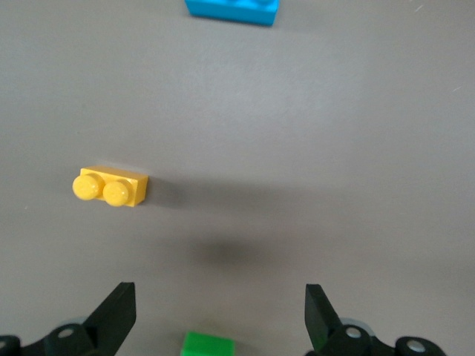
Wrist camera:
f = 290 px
[request] Taking error as where the robot ended minus where it should be, in image x increasing rightward: if it should be at the green brick at pixel 198,344 but ended at the block at pixel 119,187, is the error negative or positive?
[reply] negative
[request] If the block at pixel 119,187 were turned to face away from the green brick at pixel 198,344, which way would it face in the image, left or right?
[reply] left
